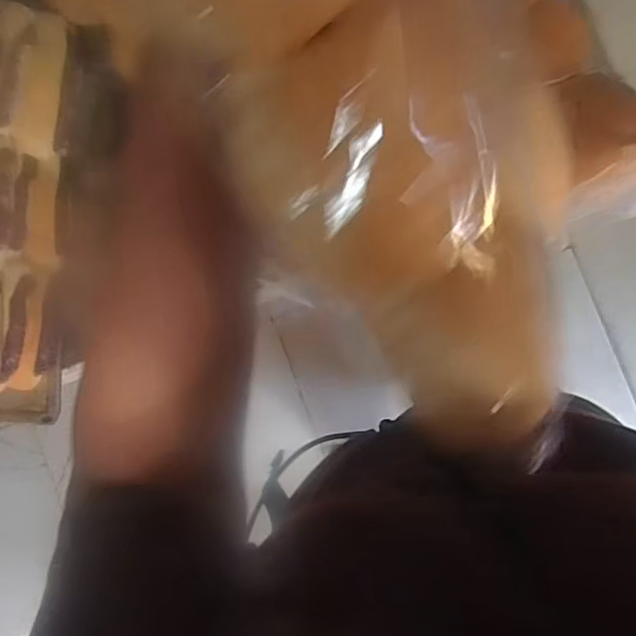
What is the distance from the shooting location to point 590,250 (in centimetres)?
114.6

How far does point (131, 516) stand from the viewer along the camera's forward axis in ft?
0.763

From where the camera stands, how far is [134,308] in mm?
235

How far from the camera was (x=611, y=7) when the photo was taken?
0.162 metres

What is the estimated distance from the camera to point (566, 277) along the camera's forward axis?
3.780 ft

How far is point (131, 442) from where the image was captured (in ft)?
0.775

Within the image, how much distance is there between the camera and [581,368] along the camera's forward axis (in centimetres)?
115.8

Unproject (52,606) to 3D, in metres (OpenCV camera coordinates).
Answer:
(-0.105, 0.113, 0.213)

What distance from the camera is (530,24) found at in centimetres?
16.9

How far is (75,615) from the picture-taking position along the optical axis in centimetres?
21.2
